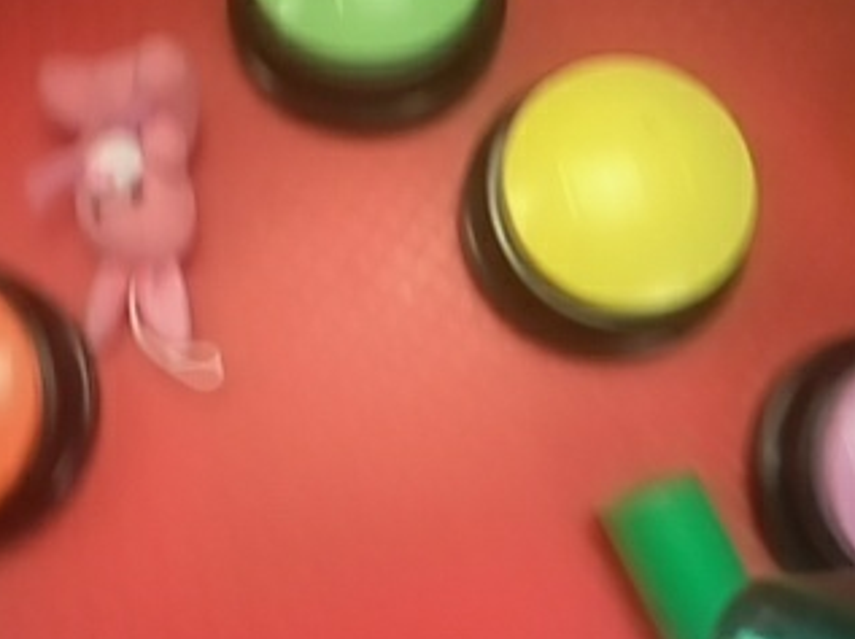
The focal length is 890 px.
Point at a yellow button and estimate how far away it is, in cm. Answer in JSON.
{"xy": [624, 179], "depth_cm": 23.8}
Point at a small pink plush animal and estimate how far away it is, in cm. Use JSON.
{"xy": [128, 103], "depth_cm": 24.9}
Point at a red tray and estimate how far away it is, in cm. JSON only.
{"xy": [319, 607], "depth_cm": 26.2}
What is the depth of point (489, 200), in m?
0.250
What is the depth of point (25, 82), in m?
0.280
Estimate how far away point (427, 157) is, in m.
0.277
